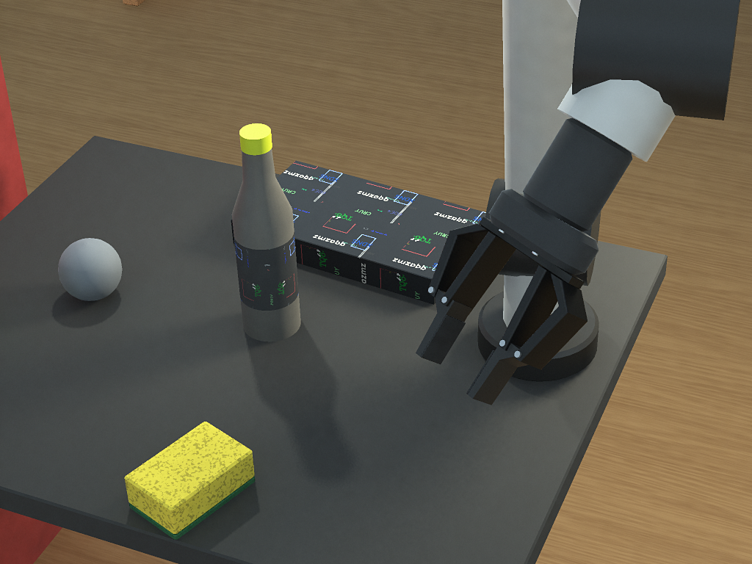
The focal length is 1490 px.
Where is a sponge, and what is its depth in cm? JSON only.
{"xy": [190, 479], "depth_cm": 130.6}
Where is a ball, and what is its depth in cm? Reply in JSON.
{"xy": [89, 269], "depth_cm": 154.2}
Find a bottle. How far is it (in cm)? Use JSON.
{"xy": [264, 243], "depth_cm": 144.9}
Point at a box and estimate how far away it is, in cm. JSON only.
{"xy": [369, 228], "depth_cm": 162.2}
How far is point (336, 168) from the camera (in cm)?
308.4
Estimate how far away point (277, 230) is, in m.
1.445
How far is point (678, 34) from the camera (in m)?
0.942
